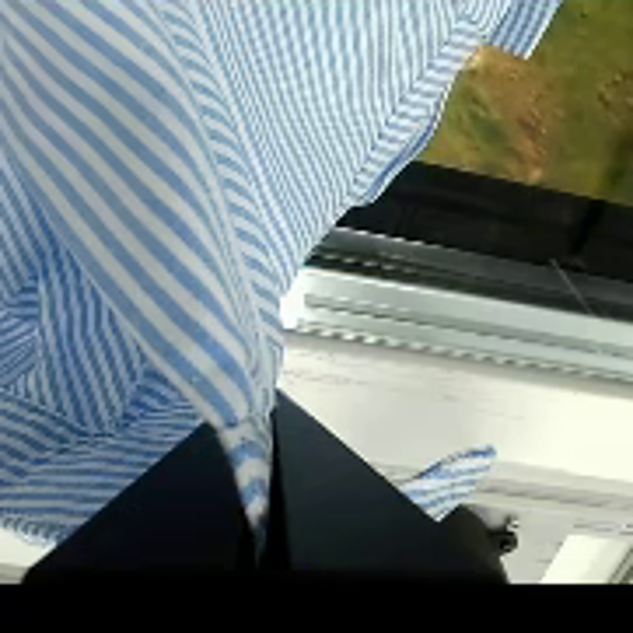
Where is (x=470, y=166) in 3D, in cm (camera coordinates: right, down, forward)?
(7.2, -7.1, 38.8)

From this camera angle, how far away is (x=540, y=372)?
459 mm

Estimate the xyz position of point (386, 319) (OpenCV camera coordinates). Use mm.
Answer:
(37, 2, 427)

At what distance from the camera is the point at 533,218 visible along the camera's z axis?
0.410 m

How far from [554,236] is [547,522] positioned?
0.203 meters

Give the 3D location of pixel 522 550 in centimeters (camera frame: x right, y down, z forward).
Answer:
(13.5, 15.4, 53.5)

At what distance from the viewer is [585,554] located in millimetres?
547

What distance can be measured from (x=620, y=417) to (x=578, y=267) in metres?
0.109

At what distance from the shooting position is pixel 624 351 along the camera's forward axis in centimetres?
45.9

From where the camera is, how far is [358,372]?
442 mm

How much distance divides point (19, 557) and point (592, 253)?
0.376 meters

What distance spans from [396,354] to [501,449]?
99mm

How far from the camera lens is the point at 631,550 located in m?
0.550

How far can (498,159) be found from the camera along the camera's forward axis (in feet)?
1.275

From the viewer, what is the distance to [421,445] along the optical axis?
476 mm

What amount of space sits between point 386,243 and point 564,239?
3.61 inches

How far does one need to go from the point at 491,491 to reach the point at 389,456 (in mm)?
73

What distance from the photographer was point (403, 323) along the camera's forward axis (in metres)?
0.430
